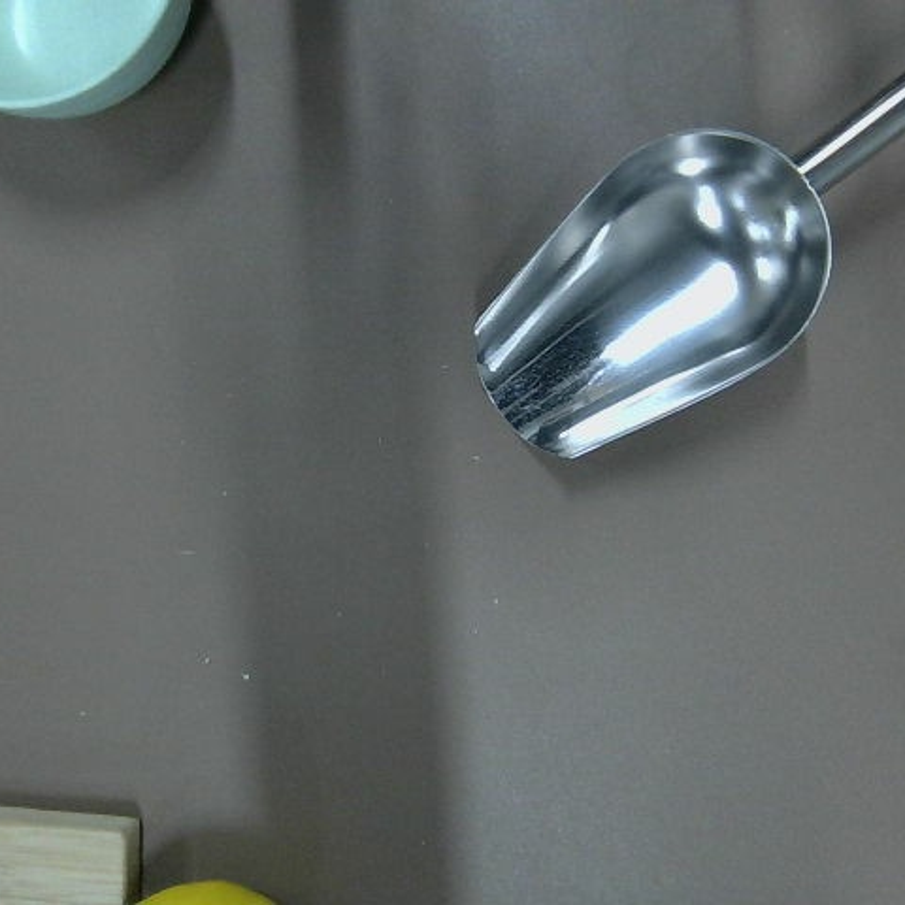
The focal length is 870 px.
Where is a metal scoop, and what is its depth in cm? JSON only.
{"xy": [662, 293], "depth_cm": 35.6}
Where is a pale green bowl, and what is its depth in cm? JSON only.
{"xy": [29, 48], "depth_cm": 40.3}
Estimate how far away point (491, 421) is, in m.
0.390
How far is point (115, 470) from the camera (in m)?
0.405
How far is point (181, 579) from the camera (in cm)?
40.2
